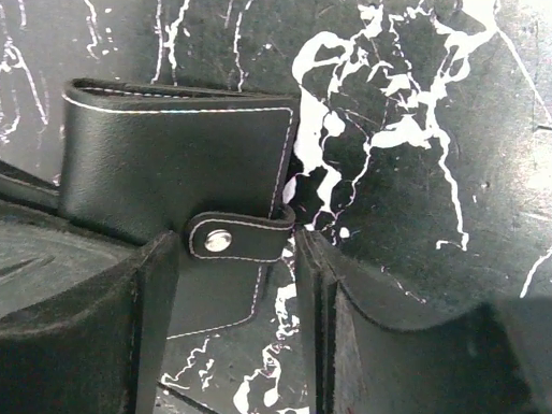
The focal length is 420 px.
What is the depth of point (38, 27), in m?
0.185
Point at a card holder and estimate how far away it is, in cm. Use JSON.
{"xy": [188, 161], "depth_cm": 13.3}
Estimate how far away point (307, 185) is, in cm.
16.4
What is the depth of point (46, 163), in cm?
21.7
